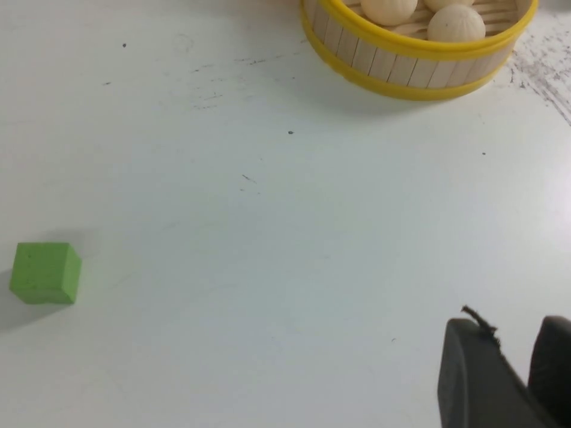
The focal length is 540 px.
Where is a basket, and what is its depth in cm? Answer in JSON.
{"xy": [406, 66], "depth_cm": 48.0}
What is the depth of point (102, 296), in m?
0.41
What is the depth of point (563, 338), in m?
0.10
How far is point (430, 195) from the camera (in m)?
0.47
